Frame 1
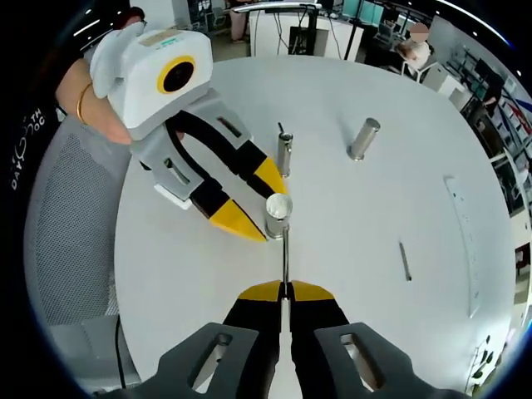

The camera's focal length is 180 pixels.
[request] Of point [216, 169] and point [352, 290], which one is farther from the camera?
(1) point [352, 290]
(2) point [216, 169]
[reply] (2) point [216, 169]
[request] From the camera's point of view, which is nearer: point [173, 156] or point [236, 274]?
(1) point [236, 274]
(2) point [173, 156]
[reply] (2) point [173, 156]
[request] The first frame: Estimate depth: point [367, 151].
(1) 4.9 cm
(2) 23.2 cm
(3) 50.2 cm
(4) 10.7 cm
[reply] (2) 23.2 cm
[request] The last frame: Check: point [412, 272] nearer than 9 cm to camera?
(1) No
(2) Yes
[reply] (1) No
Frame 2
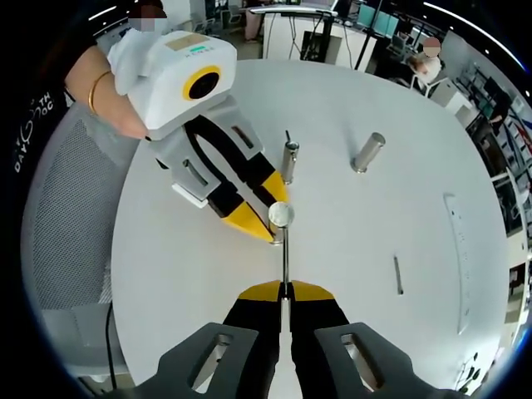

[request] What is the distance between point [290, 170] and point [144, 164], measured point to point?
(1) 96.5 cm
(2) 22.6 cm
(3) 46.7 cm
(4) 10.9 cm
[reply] (2) 22.6 cm
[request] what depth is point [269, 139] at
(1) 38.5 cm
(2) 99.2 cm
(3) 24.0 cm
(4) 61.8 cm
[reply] (3) 24.0 cm
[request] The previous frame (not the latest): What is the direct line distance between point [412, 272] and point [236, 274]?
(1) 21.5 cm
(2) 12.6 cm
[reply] (1) 21.5 cm
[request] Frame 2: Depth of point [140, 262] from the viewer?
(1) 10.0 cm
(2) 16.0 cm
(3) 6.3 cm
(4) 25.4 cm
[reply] (2) 16.0 cm
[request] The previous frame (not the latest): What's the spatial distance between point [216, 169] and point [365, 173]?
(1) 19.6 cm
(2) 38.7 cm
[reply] (1) 19.6 cm
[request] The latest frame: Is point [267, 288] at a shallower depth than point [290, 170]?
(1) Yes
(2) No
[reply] (1) Yes
